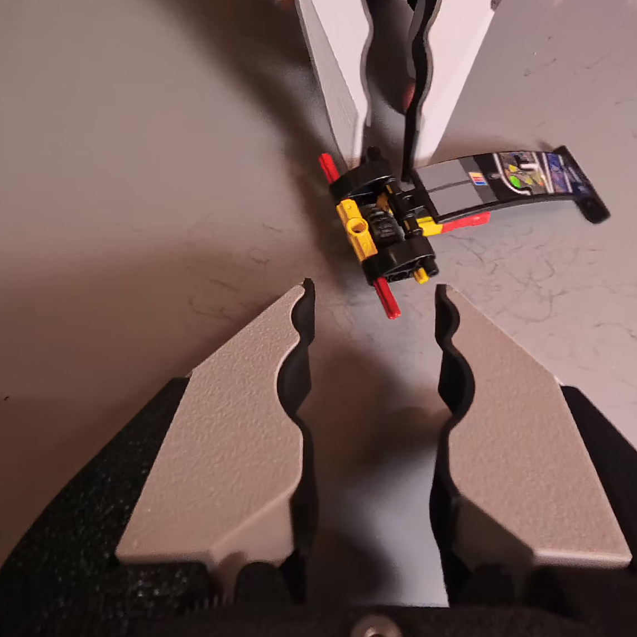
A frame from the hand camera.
<question>Which is the closer of the two, the spot at pixel (449,297) or the spot at pixel (57,468)?</question>
<answer>The spot at pixel (449,297)</answer>
<question>Tell me how far into the scene the spot at pixel (141,492) sits, measured from the camera. Round it. Don't use digits.</question>
<answer>Three inches</answer>
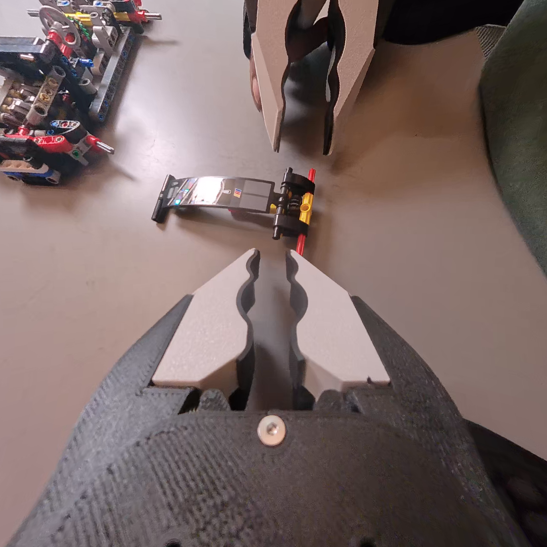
<question>Which is the closer of the two, the spot at pixel (311,102) or the spot at pixel (64,355)?</question>
<answer>The spot at pixel (64,355)</answer>
<question>Tell me how far into the scene the spot at pixel (537,437) sits, measured from the camera. Round it. Don't use digits.</question>
<answer>Five inches</answer>
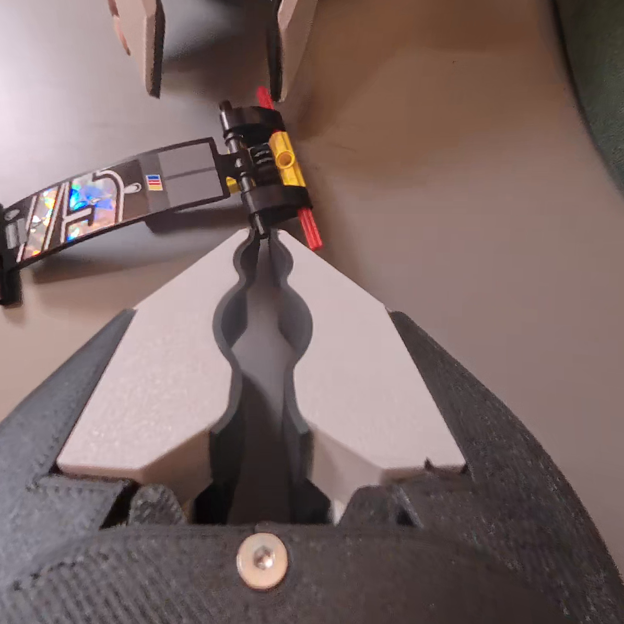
<question>Which is the closer of the two, the spot at pixel (233,142) or the spot at pixel (492,290)?</question>
<answer>The spot at pixel (233,142)</answer>
<question>Tell me how far into the scene the spot at pixel (368,462) sits, measured from the camera. Round it. Don't use digits.</question>
<answer>Three inches</answer>
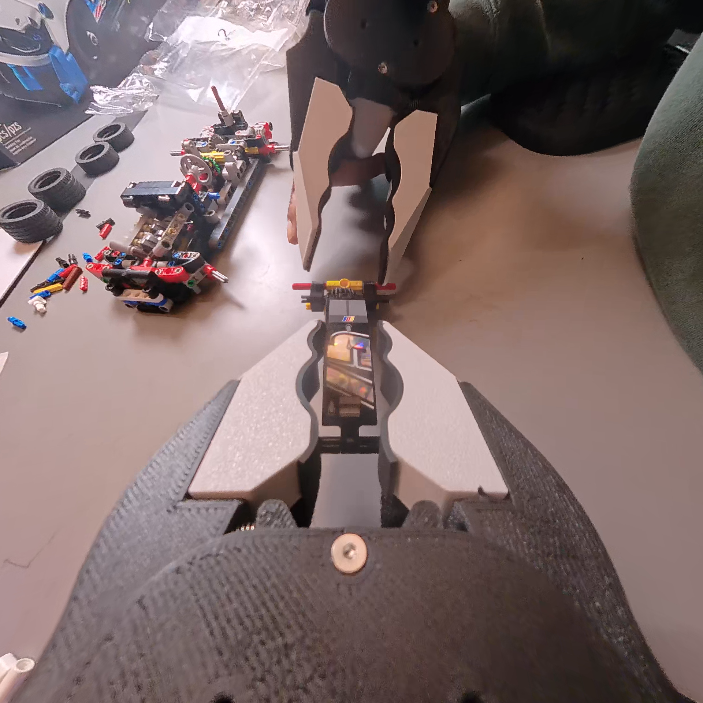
<question>Which is the closer of the two, the spot at pixel (281,333) or the spot at pixel (409,356)?</question>
<answer>The spot at pixel (409,356)</answer>
<question>Tell me how far into the scene the spot at pixel (70,533) sits, measured from the camera. Round it. Don't use digits.</question>
<answer>Seven inches</answer>
